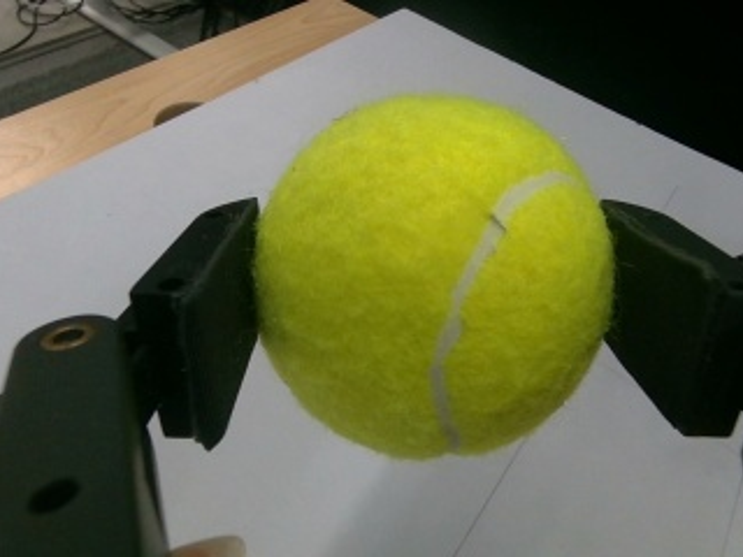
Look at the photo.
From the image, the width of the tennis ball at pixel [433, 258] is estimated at 55 mm.
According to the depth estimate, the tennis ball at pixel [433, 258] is 63 mm from the camera.
